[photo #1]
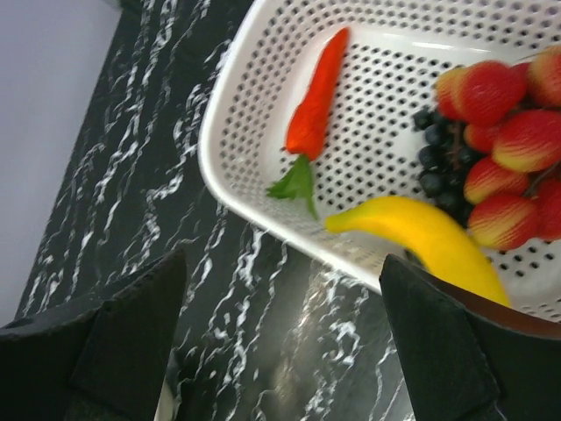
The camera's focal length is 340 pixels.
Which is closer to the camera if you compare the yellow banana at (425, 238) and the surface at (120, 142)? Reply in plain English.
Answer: It looks like the yellow banana at (425, 238) is nearer.
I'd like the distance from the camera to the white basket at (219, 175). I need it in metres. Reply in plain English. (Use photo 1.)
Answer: The depth is 0.324 meters.
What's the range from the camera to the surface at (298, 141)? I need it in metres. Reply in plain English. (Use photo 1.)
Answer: 0.334 meters.
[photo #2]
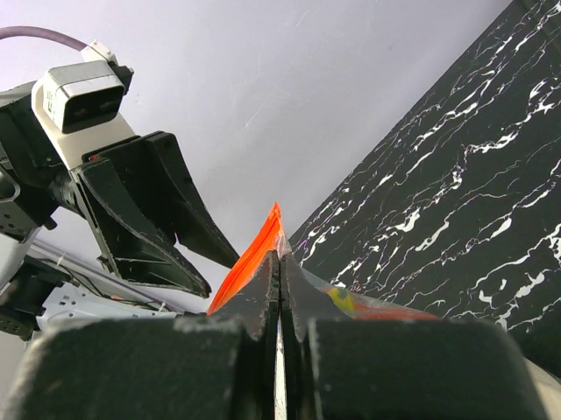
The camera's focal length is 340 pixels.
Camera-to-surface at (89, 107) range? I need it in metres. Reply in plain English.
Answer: It's roughly 0.232 meters from the lens.
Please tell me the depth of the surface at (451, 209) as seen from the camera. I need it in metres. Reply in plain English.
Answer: The surface at (451, 209) sits about 0.422 meters away.
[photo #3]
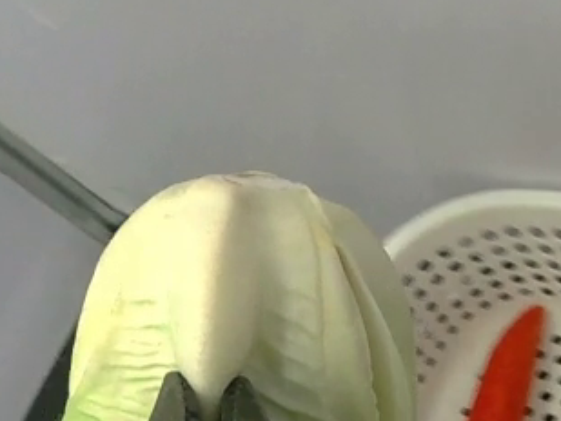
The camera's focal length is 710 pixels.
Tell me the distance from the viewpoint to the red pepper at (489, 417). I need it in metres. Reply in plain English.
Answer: Somewhere near 0.348 meters.
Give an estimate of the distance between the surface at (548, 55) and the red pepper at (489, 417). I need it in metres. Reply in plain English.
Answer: Around 0.173 meters.
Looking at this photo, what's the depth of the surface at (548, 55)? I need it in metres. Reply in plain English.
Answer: 0.279 meters.
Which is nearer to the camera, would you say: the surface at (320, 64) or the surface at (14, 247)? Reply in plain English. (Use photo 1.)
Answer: It looks like the surface at (320, 64) is nearer.
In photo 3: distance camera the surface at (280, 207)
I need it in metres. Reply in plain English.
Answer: That's 0.150 meters.
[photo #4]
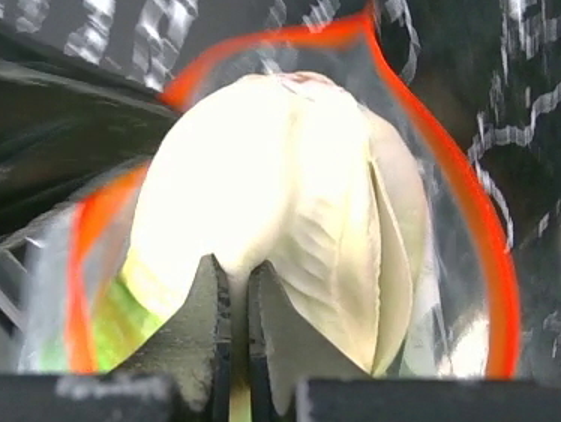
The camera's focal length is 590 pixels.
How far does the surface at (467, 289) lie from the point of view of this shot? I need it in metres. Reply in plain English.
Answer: About 0.267 meters from the camera.
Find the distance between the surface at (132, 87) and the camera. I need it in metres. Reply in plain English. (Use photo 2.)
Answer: Roughly 0.645 meters.
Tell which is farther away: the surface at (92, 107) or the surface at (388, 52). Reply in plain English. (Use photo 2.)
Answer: Farther: the surface at (388, 52)
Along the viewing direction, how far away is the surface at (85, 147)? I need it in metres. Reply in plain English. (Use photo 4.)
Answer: Around 0.180 meters.
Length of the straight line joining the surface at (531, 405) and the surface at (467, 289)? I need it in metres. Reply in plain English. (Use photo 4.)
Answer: Somewhere around 0.244 meters.
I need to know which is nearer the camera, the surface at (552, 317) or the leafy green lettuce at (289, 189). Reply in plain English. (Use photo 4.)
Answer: I'd say the leafy green lettuce at (289, 189).
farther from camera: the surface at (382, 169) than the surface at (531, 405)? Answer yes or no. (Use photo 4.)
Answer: Yes
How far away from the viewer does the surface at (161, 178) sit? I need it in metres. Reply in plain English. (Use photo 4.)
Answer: Approximately 0.155 meters.
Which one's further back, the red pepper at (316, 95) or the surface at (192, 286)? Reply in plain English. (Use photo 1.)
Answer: The surface at (192, 286).
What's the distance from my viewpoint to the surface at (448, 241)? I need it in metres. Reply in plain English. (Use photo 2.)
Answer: 0.398 meters or so.
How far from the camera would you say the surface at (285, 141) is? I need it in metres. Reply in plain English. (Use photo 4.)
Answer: About 0.143 meters from the camera.
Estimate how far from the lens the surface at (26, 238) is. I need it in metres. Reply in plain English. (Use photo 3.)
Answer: 0.663 meters.
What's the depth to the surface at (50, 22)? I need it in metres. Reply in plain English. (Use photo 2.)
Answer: Estimated at 0.584 meters.
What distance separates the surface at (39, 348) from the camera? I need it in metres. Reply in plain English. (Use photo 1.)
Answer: 0.061 meters or so.
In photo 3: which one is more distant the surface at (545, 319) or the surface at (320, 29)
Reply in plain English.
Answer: Farther: the surface at (545, 319)
